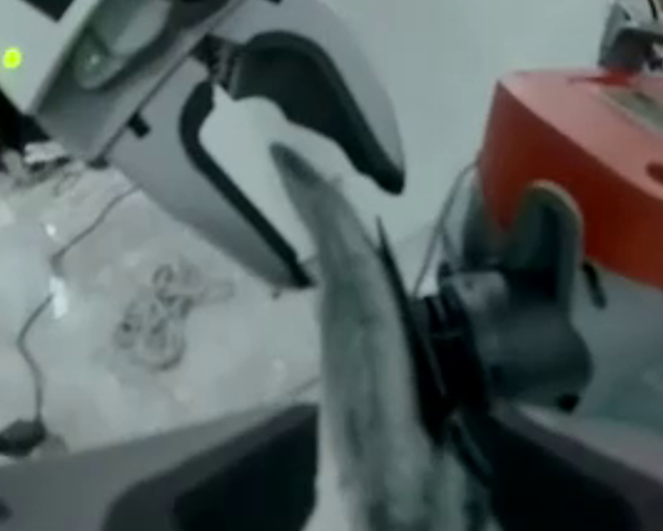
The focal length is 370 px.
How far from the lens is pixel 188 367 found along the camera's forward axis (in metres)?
0.631

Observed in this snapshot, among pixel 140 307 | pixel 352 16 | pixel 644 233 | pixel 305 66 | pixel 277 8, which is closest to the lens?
pixel 644 233

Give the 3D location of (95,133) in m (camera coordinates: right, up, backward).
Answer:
(-0.086, 0.045, -0.122)

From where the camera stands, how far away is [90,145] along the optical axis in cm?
12.2

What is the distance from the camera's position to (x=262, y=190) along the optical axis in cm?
53.5

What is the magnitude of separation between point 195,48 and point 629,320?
19.3 centimetres

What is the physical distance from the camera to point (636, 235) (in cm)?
10.2

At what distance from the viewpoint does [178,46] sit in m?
0.123

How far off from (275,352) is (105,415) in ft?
1.019

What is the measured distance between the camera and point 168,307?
70.5cm

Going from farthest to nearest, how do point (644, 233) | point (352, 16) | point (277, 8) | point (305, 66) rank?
1. point (352, 16)
2. point (305, 66)
3. point (277, 8)
4. point (644, 233)

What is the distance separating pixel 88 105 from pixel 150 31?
35 millimetres

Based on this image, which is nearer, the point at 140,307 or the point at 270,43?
the point at 270,43

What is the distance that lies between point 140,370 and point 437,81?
0.730 m

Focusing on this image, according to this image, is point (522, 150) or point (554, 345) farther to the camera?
point (522, 150)

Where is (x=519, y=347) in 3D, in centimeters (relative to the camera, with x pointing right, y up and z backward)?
(6.5, -3.0, -12.0)

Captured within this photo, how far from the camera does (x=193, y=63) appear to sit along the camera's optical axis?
0.129m

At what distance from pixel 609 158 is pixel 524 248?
0.046 metres

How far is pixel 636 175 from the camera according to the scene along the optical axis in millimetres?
100

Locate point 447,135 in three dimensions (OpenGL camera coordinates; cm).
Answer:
(22.7, 25.7, -68.9)

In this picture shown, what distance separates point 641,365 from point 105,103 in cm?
22.1

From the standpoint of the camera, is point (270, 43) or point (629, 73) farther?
point (629, 73)

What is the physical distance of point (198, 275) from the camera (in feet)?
2.580
